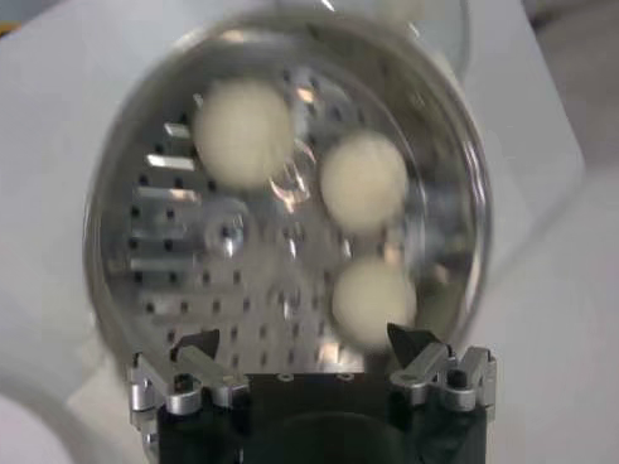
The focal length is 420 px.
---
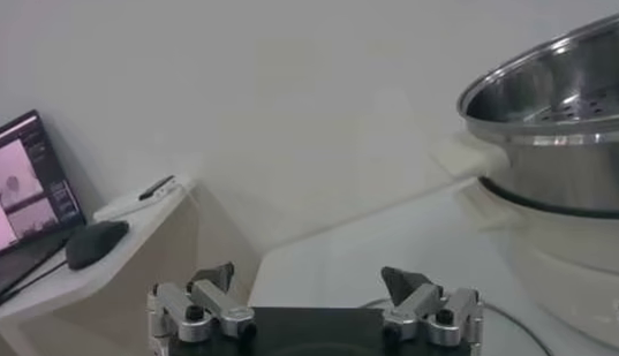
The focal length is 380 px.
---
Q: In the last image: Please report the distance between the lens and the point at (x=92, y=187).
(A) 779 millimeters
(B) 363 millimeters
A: A
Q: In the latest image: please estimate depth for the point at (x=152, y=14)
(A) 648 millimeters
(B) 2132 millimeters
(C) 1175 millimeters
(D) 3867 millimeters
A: A
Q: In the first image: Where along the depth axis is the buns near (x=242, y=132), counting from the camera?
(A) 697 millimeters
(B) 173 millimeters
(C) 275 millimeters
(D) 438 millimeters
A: C
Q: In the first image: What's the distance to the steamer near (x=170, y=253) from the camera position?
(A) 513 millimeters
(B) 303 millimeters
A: B
